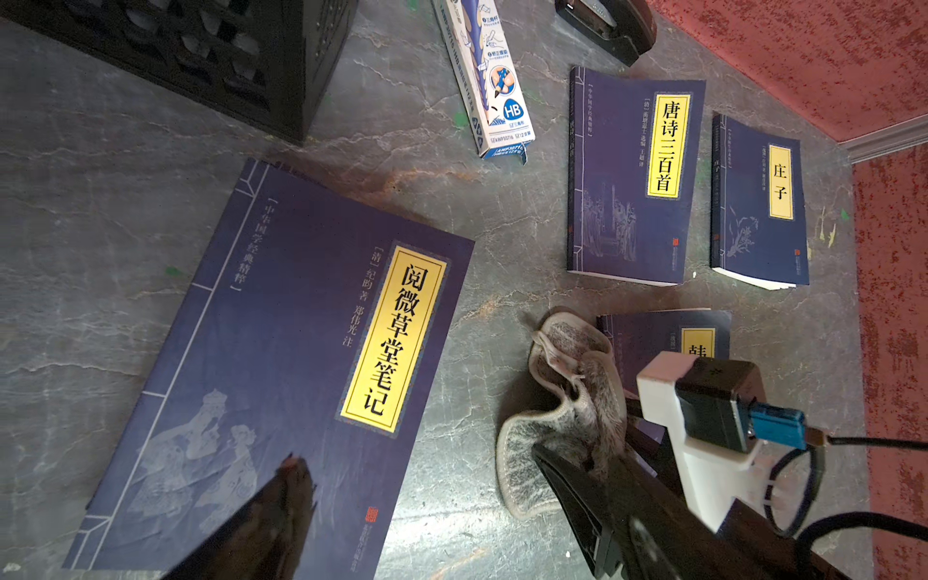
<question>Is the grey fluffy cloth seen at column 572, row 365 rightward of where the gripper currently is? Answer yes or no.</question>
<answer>yes</answer>
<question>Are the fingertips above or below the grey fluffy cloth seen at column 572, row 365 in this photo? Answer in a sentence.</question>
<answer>The fingertips appear below the grey fluffy cloth seen at column 572, row 365 in the photo.</answer>
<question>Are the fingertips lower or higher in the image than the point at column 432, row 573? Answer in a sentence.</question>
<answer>The fingertips are higher in the image.</answer>
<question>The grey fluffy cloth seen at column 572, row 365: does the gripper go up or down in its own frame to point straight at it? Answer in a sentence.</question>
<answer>The gripper should go down.</answer>
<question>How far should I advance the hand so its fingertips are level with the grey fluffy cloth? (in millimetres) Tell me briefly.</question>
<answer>Estimated 154 millimeters.</answer>
